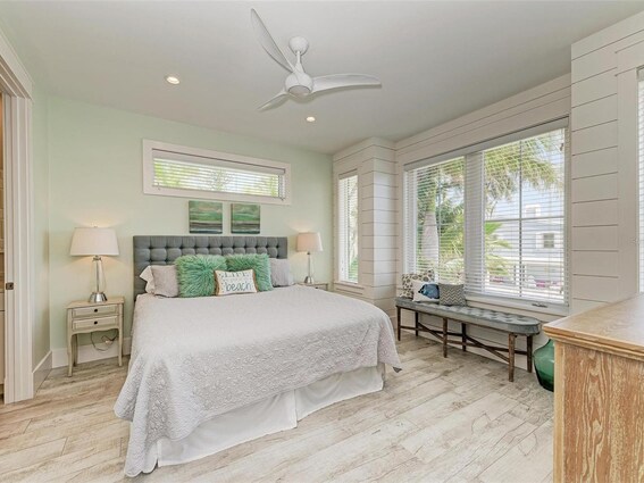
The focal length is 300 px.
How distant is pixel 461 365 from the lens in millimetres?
3173

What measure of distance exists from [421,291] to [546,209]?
1.56 metres

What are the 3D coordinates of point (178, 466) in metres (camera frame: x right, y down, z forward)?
(-0.83, 1.29, 1.67)

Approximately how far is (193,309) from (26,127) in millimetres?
2054

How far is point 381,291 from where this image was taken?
438 centimetres

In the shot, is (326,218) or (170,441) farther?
(326,218)

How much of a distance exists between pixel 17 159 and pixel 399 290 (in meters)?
4.41

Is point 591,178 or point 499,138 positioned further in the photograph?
point 499,138

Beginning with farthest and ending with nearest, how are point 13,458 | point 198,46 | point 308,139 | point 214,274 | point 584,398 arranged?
1. point 308,139
2. point 214,274
3. point 198,46
4. point 13,458
5. point 584,398

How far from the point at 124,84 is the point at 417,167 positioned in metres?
3.61

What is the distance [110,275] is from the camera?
3.25 m

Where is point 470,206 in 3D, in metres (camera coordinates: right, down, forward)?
(1.79, -0.43, 3.69)

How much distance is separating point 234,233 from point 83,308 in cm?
186

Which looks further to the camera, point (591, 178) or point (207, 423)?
point (591, 178)

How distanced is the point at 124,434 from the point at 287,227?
10.3 feet

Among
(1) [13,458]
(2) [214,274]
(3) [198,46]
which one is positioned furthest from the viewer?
(2) [214,274]

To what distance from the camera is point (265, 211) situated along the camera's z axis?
4.35 meters

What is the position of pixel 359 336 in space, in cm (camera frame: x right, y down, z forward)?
(29, 76, 239)

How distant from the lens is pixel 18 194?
2.28 meters

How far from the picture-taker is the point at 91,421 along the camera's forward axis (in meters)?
2.05

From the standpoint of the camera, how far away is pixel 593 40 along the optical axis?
232 cm

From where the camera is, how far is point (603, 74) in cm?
230

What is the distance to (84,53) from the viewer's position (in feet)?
7.54
